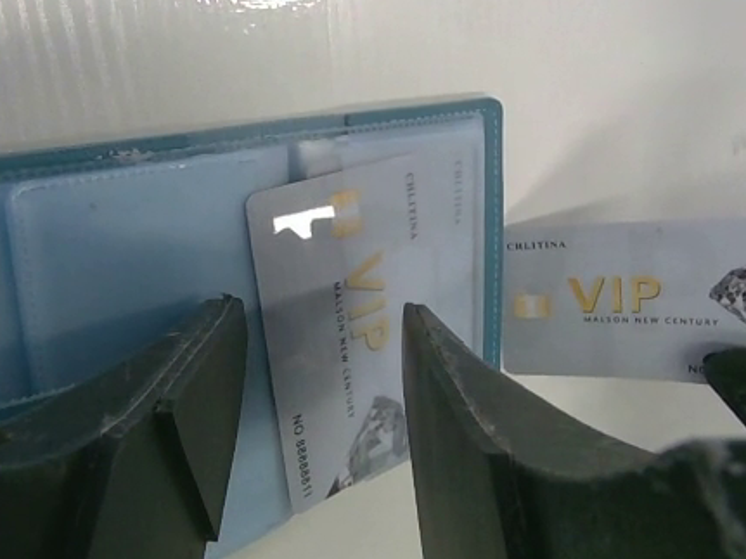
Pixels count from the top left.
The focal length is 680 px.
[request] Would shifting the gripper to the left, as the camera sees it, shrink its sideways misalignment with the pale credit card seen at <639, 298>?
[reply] no
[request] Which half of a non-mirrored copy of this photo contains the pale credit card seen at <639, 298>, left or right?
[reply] right
